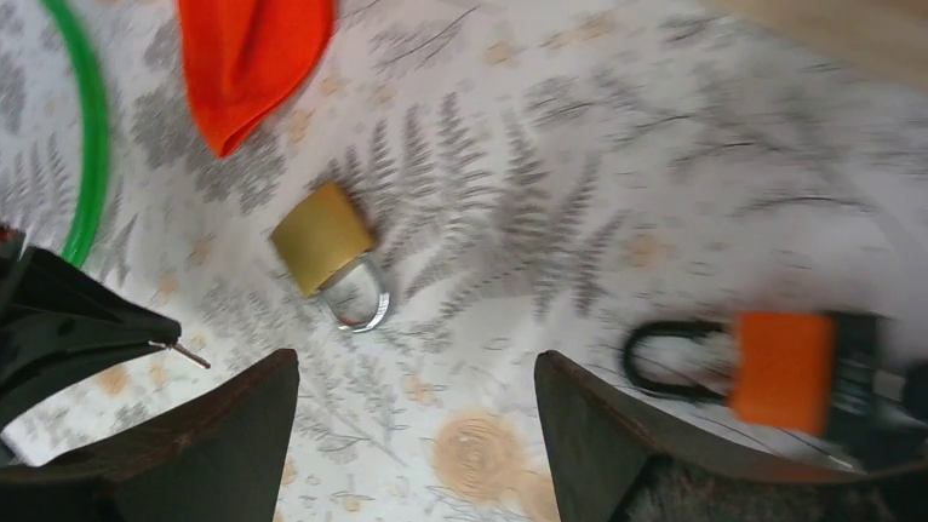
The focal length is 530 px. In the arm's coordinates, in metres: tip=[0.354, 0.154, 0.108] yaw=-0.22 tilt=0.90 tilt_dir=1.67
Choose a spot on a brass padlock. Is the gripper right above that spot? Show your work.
Brass padlock: pixel (326, 242)
Where the gripper would land: (500, 327)
Offset right in the picture: about -0.081 m
Offset up in the picture: about 0.040 m
Picture right, in the arm's axes = (cos(yaw), sin(yaw)) = (cos(-0.22), sin(-0.22)) = (0.976, -0.218)
Picture up, in the arm's axes = (-sin(yaw), cos(yaw)) = (0.218, 0.976)
Move = offset right * picture right + offset up * picture up = -0.081 * (0.976, -0.218) + 0.040 * (0.218, 0.976) = (-0.070, 0.057) m
New position = tip + move = (0.354, 0.154) + (-0.070, 0.057) = (0.284, 0.211) m
Length of the move = sqrt((-0.070)^2 + 0.057^2) = 0.090 m
Lined up (within 0.02 m)? 0.090 >= 0.02, so no
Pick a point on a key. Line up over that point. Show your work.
Key: pixel (188, 354)
Where the gripper would land: (500, 327)
Offset right in the picture: about -0.192 m
Offset up in the picture: about -0.022 m
Picture right, in the arm's axes = (cos(yaw), sin(yaw)) = (cos(-0.22), sin(-0.22)) = (0.976, -0.218)
Picture up, in the arm's axes = (-sin(yaw), cos(yaw)) = (0.218, 0.976)
Move = offset right * picture right + offset up * picture up = -0.192 * (0.976, -0.218) + (-0.022) * (0.218, 0.976) = (-0.192, 0.020) m
New position = tip + move = (0.354, 0.154) + (-0.192, 0.020) = (0.162, 0.174) m
Length of the move = sqrt((-0.192)^2 + 0.020^2) = 0.193 m
Lined up to begin with (within 0.02 m)? 0.193 >= 0.02, so no
